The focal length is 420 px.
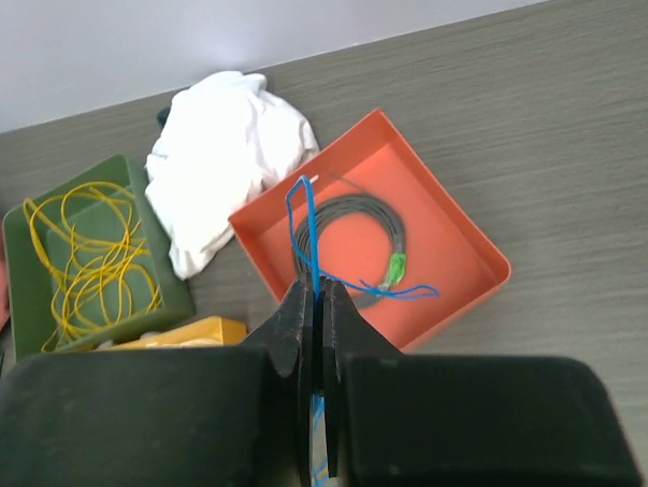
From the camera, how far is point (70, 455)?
3.0cm

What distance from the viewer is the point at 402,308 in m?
0.406

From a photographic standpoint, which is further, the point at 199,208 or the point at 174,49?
the point at 174,49

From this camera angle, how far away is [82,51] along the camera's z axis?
1.599 ft

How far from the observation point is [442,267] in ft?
1.332

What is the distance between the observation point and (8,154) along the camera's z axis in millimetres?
613

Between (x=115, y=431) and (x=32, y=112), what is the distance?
71.5 cm

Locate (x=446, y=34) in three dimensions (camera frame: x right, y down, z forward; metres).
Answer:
(0.140, -0.239, 0.474)

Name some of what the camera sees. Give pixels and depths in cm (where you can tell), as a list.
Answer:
- thin blue cable (300, 225)
- red tray (457, 241): 40.8 cm

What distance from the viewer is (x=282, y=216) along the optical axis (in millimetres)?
460

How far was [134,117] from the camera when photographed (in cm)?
56.8

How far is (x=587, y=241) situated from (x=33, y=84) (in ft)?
2.180

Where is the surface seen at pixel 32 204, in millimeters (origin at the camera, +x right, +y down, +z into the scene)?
(-346, -46, 500)

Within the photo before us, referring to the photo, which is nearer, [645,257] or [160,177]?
[645,257]

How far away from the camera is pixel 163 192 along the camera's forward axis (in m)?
0.458

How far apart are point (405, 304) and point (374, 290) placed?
0.033 metres

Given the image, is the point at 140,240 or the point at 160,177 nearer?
the point at 160,177

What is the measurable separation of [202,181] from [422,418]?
1.411 ft
